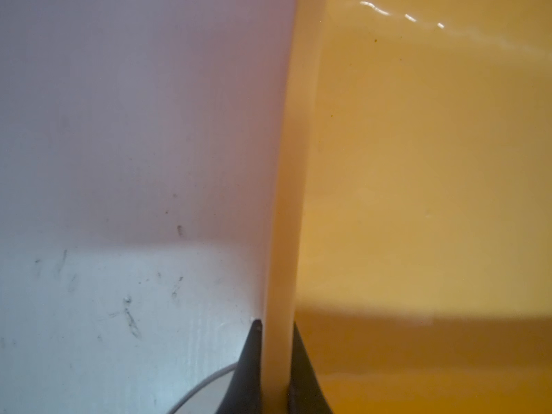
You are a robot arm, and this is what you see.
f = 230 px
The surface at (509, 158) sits 14.8 cm from the camera.
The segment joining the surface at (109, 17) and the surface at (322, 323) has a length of 18.8 cm.
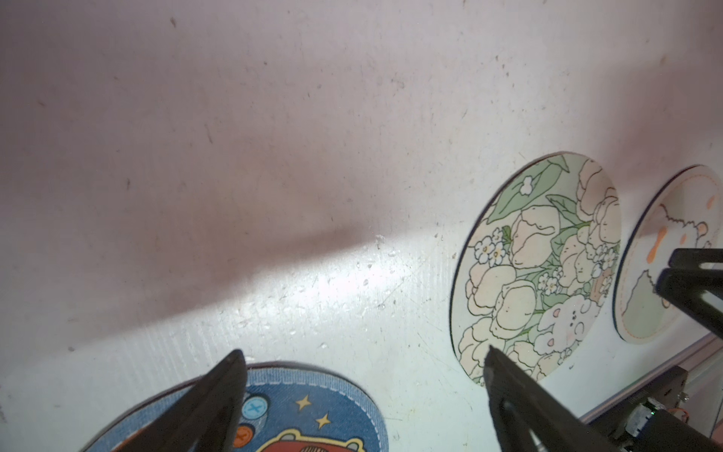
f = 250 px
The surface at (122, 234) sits 9.9 cm from the camera.
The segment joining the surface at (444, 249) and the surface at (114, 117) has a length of 16.2 cm.
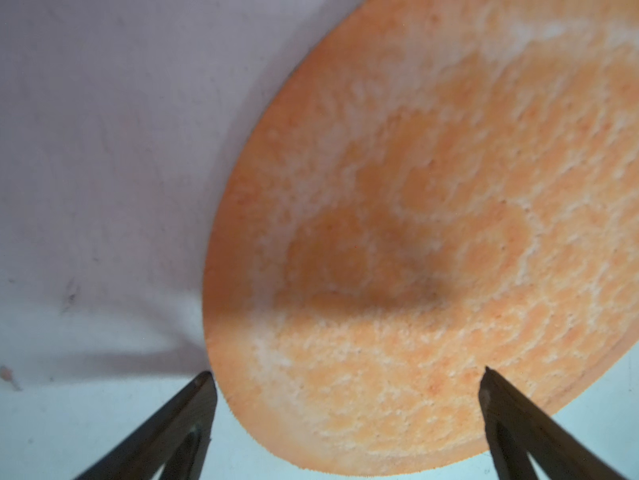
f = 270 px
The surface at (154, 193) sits 7.6 cm from the camera.
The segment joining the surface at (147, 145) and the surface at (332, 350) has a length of 8.8 cm.
